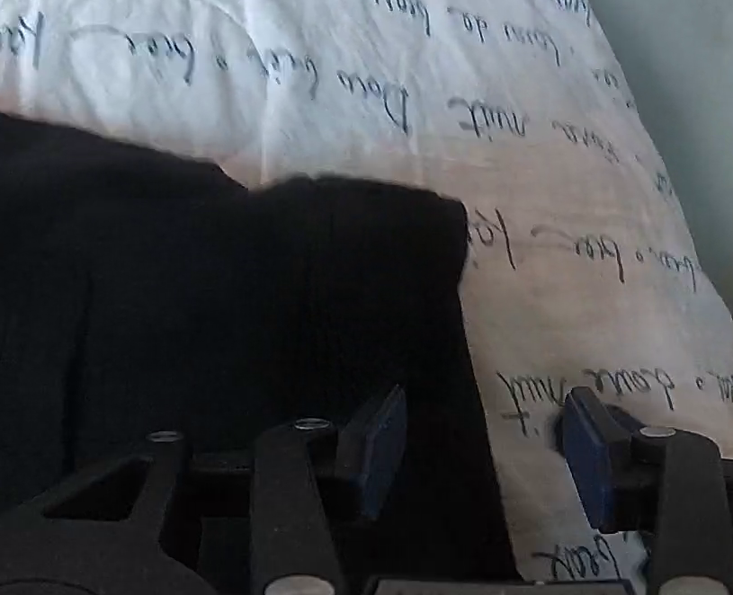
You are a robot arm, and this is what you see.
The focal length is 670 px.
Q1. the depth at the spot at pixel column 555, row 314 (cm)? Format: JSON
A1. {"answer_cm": 25.9}

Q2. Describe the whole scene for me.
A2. A black piece of fabric, possibly clothing, lies on a pale sheet printed with cursive words that appear upside down. A dark gripper with two blue-padded fingers reaches in from the bottom of the view. A plain pale surface is visible in the upper right corner.

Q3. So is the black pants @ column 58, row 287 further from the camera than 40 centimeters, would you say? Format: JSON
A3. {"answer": false}

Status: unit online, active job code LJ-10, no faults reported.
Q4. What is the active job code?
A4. LJ-10

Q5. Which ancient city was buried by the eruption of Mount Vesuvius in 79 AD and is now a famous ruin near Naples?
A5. Pompeii

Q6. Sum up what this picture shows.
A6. A gripper with blue pads is held open over black fabric lying on a pale sheet covered in printed script.

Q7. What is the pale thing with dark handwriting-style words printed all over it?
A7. It is a piece of fabric that looks like a bed sheet or cover.

